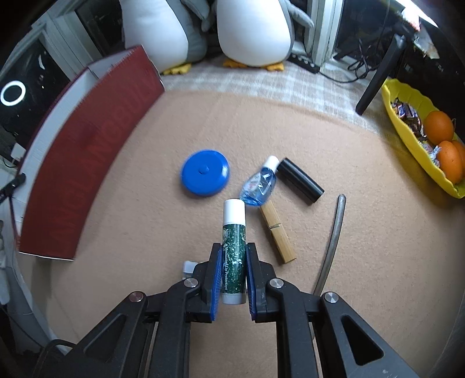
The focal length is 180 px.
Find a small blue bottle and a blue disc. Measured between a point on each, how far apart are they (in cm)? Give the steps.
Small blue bottle: at (257, 189), depth ~ 15.3 cm
Blue disc: at (205, 171), depth ~ 17.6 cm
Difference across the image ~ 5.2 cm
Depth difference = 17.6 - 15.3 = 2.3 cm
Total distance = sqrt(difference across the image**2 + depth difference**2) = sqrt(5.2**2 + 2.3**2) = 5.7 cm
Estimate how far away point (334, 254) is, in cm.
15.1
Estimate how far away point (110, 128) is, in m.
0.18
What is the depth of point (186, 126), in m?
0.21
